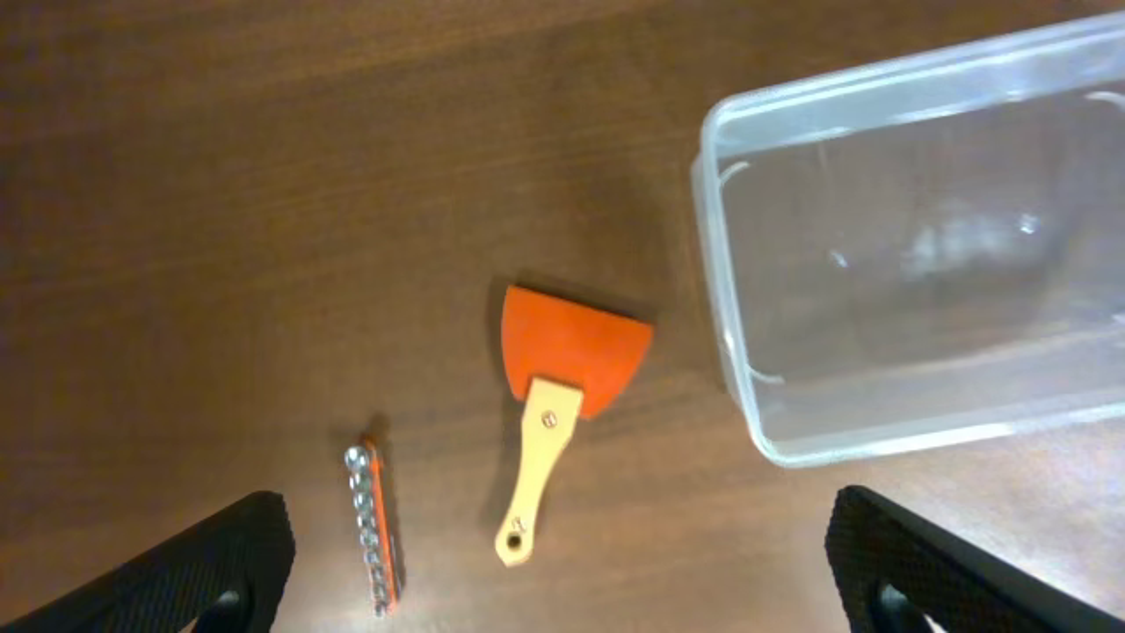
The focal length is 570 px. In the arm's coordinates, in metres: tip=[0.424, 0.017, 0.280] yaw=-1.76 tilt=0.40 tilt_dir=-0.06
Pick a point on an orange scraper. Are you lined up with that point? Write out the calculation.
Orange scraper: at (575, 349)
Going straight down, the gripper lands at: (587, 346)
Offset right in the picture ≈ -0.008 m
Offset up in the picture ≈ -0.002 m
Picture right, in the arm's axes = (cos(yaw), sin(yaw)) = (cos(-1.76), sin(-1.76)) = (-0.188, -0.982)
Picture up, in the arm's axes = (-sin(yaw), cos(yaw)) = (0.982, -0.188)
Move = offset right × picture right + offset up × picture up = -0.008 × (-0.188, -0.982) + (-0.002) × (0.982, -0.188) = (0.000, 0.008) m
New position = tip + move = (0.424, 0.017) + (0.000, 0.008) = (0.424, 0.025) m
Length of the move = √(0.000² + 0.008²) = 0.008 m
Lined up (within 0.02 m)? 0.008 < 0.02, so yes
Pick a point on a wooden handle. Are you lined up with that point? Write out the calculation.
Wooden handle: at (552, 405)
Going straight down, the gripper lands at: (587, 346)
Offset right in the picture ≈ -0.022 m
Offset up in the picture ≈ -0.039 m
Picture right, in the arm's axes = (cos(yaw), sin(yaw)) = (cos(-1.76), sin(-1.76)) = (-0.188, -0.982)
Picture up, in the arm's axes = (-sin(yaw), cos(yaw)) = (0.982, -0.188)
Move = offset right × picture right + offset up × picture up = -0.022 × (-0.188, -0.982) + (-0.039) × (0.982, -0.188) = (-0.034, 0.029) m
New position = tip + move = (0.424, 0.017) + (-0.034, 0.029) = (0.390, 0.046) m
Length of the move = √((-0.034)² + 0.029²) = 0.045 m
Lined up (within 0.02 m)? 0.045 ≥ 0.02, so no
